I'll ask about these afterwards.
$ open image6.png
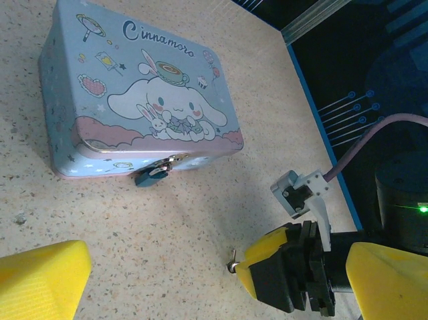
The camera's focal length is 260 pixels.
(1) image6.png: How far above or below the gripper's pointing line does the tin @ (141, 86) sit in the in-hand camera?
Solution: 1.2 in up
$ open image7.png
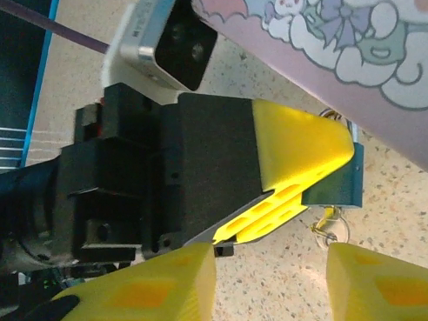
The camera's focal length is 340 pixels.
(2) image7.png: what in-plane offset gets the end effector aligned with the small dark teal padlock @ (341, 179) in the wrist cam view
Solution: 1.0 in to the right; 0.0 in up
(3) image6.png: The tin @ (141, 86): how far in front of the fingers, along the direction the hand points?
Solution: 5.8 in
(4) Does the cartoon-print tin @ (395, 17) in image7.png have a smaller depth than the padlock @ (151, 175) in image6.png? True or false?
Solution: true
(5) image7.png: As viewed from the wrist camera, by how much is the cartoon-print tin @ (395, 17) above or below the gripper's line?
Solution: 2.3 in up
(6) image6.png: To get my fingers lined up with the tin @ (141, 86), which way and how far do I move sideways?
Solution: 2.5 in to the left
